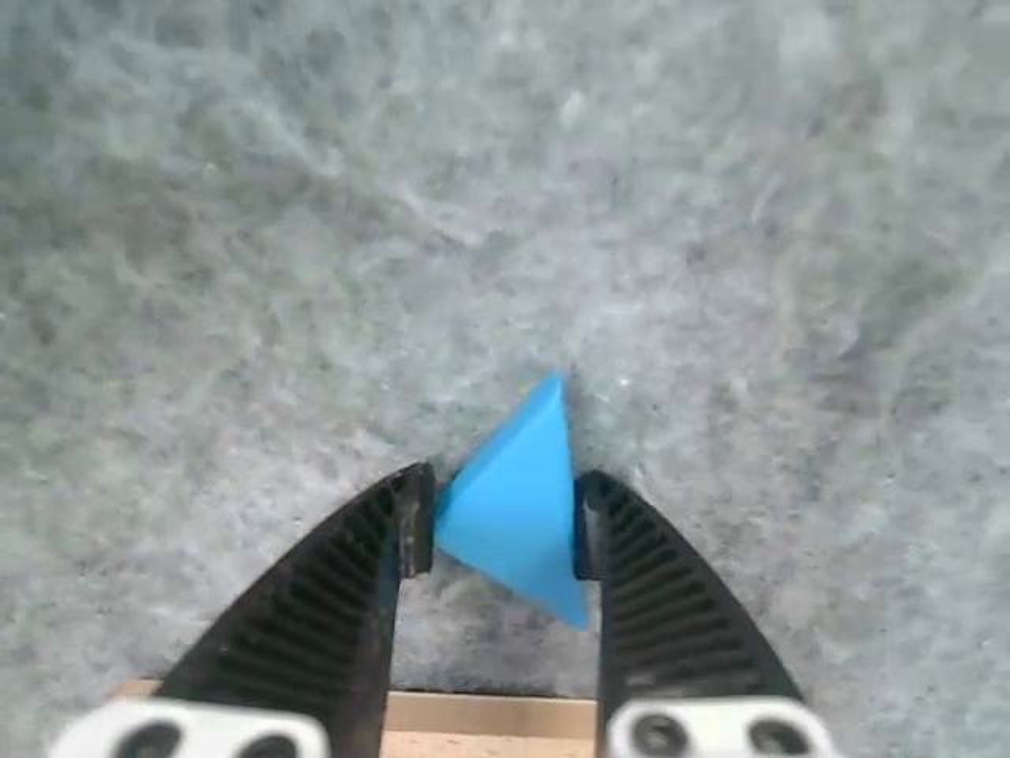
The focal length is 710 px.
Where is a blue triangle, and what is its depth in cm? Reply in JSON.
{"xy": [515, 498], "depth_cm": 11.6}
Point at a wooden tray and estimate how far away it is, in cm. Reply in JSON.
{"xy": [474, 716], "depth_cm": 14.3}
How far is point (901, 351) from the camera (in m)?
0.11
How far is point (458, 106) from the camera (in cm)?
9.3
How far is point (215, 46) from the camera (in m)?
0.09
